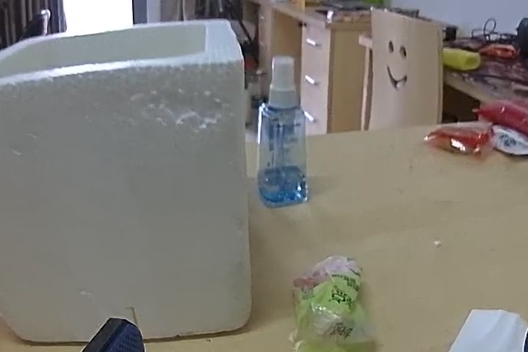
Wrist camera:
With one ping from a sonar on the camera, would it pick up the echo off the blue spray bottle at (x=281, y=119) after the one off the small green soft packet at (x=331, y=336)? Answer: yes
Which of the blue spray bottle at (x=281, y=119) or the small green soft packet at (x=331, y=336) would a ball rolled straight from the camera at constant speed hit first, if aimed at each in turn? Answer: the small green soft packet
